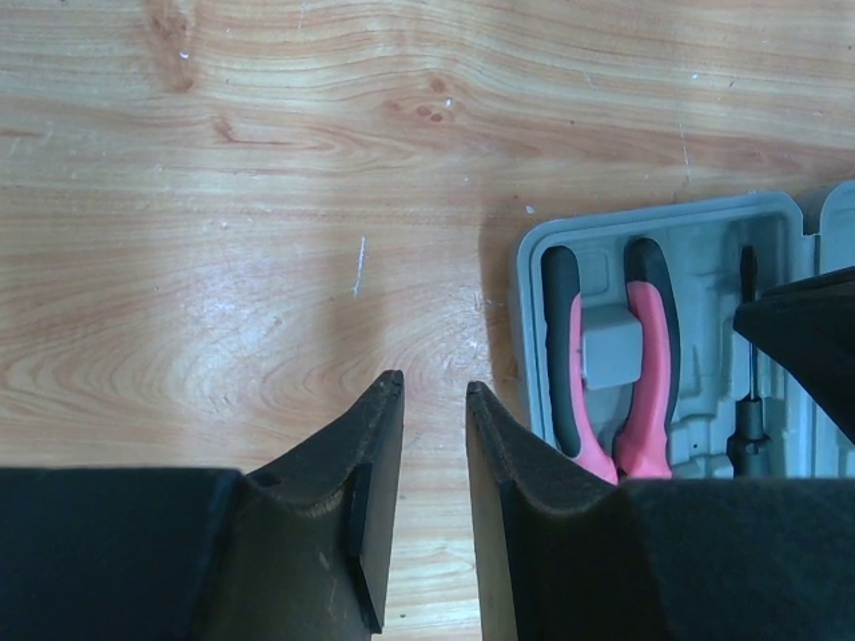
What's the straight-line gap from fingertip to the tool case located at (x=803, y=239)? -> About 17cm straight-line.
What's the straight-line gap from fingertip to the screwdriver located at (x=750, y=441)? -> About 16cm straight-line.
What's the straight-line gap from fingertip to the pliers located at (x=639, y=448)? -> About 11cm straight-line.
